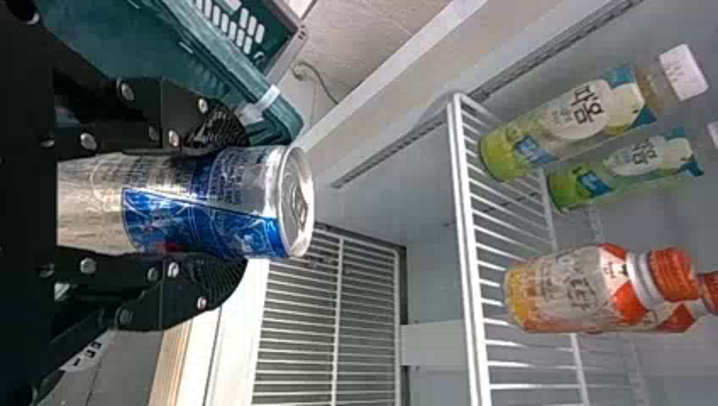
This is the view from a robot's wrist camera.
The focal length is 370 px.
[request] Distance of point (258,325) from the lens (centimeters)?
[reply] 64.3 cm
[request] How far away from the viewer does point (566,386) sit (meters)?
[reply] 0.348 m
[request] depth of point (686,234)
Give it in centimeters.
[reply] 48.2 cm
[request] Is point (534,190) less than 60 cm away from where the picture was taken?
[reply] Yes
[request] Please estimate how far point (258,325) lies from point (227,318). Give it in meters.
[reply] 0.057 m
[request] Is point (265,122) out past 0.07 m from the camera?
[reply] Yes
